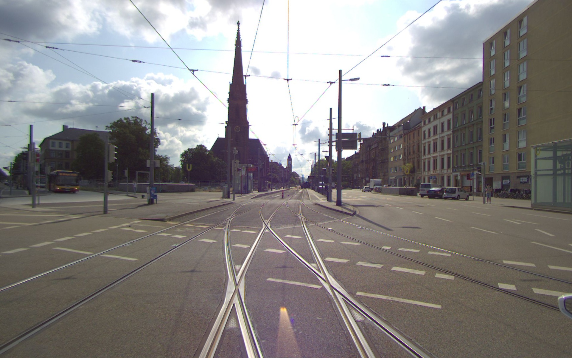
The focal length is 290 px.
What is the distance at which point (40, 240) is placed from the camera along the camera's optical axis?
7.44 metres

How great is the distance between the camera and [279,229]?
963cm

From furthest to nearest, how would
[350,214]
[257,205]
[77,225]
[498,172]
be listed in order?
[498,172], [257,205], [350,214], [77,225]

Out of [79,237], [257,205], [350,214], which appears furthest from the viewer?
[257,205]

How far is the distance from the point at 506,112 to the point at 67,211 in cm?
5045

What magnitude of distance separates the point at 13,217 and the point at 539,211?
2594 cm

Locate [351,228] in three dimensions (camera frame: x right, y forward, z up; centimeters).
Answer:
(216, 998, -156)

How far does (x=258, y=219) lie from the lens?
40.7 ft

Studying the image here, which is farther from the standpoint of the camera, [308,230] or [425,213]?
[425,213]

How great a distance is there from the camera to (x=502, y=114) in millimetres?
41148

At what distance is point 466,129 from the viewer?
4994 cm

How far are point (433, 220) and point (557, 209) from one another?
39.8 feet

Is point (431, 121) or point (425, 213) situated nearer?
point (425, 213)

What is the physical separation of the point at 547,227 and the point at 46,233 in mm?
16125

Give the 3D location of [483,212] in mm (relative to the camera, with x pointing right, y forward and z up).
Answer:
(10288, 15429, -1567)

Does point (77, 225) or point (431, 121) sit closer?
point (77, 225)

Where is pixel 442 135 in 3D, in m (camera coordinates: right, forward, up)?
(30.57, 58.25, 8.68)

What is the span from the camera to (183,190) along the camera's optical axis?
156 ft

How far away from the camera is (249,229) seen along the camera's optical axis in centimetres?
966

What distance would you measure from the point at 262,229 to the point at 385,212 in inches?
329

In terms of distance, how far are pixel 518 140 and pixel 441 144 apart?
67.9ft

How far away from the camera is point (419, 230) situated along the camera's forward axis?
385 inches

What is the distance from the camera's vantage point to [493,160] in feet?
140
